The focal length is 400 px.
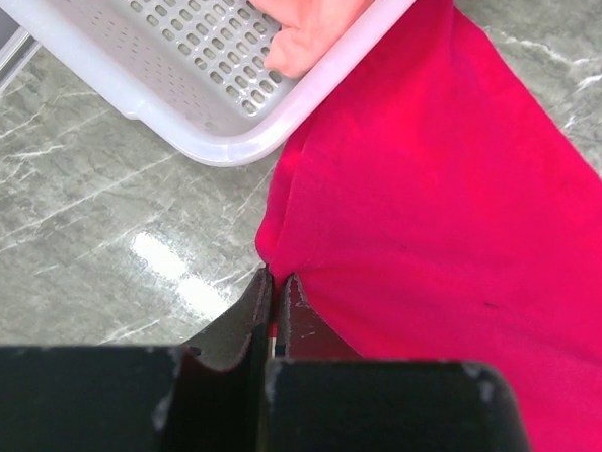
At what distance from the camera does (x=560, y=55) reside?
295 mm

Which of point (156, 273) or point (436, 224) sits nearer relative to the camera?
point (436, 224)

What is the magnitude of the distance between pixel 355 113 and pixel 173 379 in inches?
9.86

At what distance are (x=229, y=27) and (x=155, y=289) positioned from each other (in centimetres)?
20.0

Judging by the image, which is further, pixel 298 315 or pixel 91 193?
pixel 91 193

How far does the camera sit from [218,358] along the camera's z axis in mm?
71

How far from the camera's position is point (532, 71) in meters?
0.29

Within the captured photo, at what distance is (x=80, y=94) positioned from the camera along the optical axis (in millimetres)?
293

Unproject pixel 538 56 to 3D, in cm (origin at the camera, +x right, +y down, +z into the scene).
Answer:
(17.6, -12.6, 29.5)

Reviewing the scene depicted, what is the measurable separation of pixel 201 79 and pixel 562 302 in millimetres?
299

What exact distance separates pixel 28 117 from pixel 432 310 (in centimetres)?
32.2

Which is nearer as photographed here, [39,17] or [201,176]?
[39,17]

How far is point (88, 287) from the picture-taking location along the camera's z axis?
0.30 metres

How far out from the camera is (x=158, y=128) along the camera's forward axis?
0.19m

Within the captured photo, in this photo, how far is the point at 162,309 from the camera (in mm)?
296

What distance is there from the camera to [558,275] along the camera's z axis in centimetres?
27.5

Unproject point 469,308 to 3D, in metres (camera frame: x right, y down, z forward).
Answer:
(0.112, 0.055, 0.263)

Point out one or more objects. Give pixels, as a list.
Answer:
- basket [192,108]
